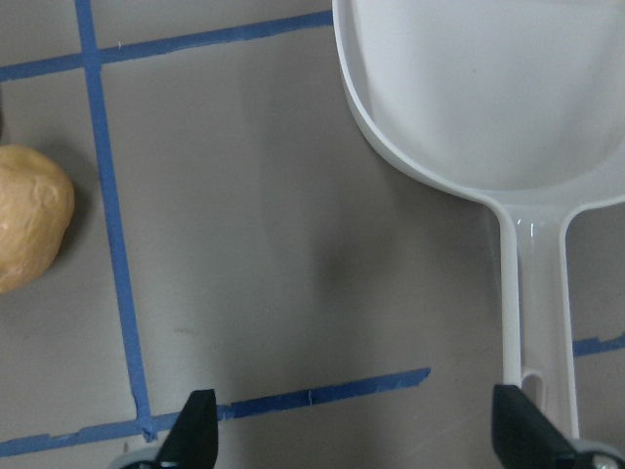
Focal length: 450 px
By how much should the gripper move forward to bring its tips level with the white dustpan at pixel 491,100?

150 millimetres

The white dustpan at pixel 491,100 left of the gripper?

No

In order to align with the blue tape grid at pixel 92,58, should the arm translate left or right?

Left

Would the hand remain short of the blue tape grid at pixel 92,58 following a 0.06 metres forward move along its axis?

Yes

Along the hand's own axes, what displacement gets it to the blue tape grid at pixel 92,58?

Left: 159 millimetres, up: 157 millimetres, forward: 151 millimetres

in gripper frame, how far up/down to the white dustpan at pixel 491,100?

Up: 130 millimetres

